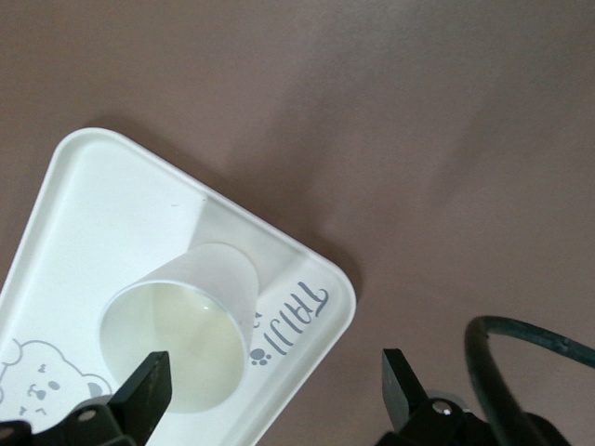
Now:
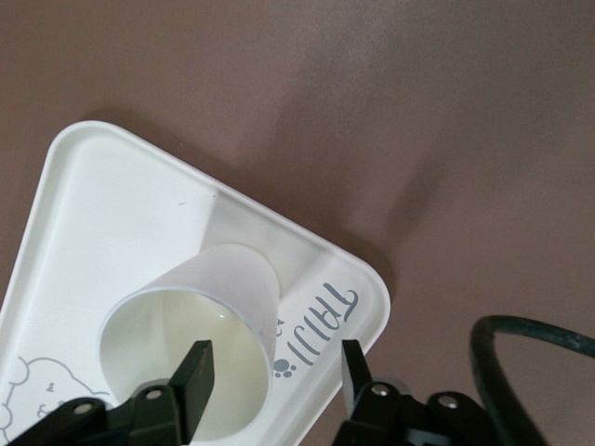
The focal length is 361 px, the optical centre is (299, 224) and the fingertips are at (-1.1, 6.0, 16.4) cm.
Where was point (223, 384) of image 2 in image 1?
[205, 367]
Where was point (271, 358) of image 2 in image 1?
[248, 348]
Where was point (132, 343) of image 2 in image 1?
[127, 329]
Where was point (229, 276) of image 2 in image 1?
[214, 273]
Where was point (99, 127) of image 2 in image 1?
[101, 134]
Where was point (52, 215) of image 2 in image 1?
[53, 211]
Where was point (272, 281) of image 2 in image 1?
[253, 278]
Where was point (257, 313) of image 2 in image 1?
[238, 307]
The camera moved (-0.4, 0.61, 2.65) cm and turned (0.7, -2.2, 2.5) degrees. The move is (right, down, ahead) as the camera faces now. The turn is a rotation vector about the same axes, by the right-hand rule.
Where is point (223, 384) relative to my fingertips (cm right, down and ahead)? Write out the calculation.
In image 1: (205, 367)
Lens distortion: small
Without the rotation = (205, 367) rotated by (-0.7, 2.2, -2.5) degrees = (226, 374)
Parallax in y = 374 - 384 = -10 px
Pixels from centre = 374 - 224 = 150 px
Depth = (focal length · move down - pixels from centre · move ahead) / parallax = (361 · 0.61 - 150 · 2.65) / (-10) = (220.21 - 397.5) / (-10) = -177.29 / (-10) = 17.7 cm
Right of the camera = (x - centre x) · depth / focal length = (223 - 299) · 17.7 / 361 = -3.7 cm
Down from the camera = (y - centre y) · depth / focal length = (384 - 224) · 17.7 / 361 = 7.8 cm
Offset = (right, down, depth) - fingertips = (-3.7, 7.8, 17.7) - (-1.1, 6.0, 16.4) = (-2.6, 1.8, 1.3) cm
Between the fingers? no
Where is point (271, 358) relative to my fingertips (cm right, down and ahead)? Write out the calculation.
In image 1: (248, 348)
Lens distortion: small
Without the rotation = (248, 348) rotated by (-0.7, 2.2, -2.5) degrees = (267, 354)
Parallax in x = 267 - 271 = -4 px, too small to triangulate
Depth ≈ 15.4 cm
Right of the camera = (x - centre x) · depth / focal length = (271 - 299) · 15.4 / 361 = -1.2 cm
Down from the camera = (y - centre y) · depth / focal length = (358 - 224) · 15.4 / 361 = 5.7 cm
Offset = (right, down, depth) - fingertips = (-1.2, 5.7, 15.4) - (-1.1, 6.0, 16.4) = (-0.1, -0.3, -1.0) cm
Between the fingers? yes
